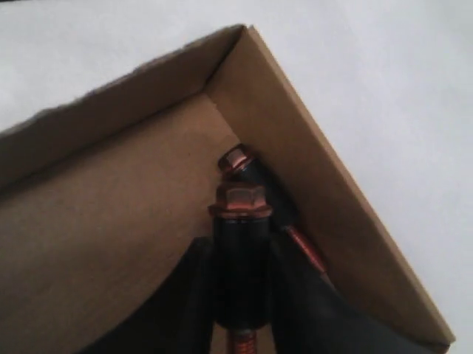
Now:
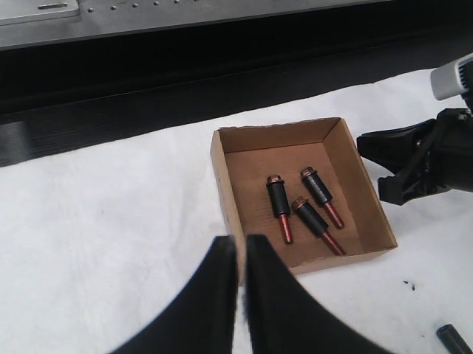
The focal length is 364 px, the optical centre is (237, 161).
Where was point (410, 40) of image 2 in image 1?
out of view
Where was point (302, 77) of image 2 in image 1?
out of view
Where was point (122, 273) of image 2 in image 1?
out of view
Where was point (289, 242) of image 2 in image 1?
out of view
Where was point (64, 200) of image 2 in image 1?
out of view
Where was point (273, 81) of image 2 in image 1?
out of view
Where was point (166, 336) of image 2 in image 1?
on the gripper
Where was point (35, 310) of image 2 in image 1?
out of view
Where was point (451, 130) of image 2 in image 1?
out of view
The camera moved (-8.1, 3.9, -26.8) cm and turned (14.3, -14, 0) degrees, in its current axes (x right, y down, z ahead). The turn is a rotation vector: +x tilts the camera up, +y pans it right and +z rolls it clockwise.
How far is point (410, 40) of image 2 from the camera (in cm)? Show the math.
Same point in image 1: out of view, so can't triangulate
Estimated depth ≈ 57.6 cm
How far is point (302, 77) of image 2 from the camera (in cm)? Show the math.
Same point in image 1: out of view, so can't triangulate
Estimated depth ≈ 51.7 cm
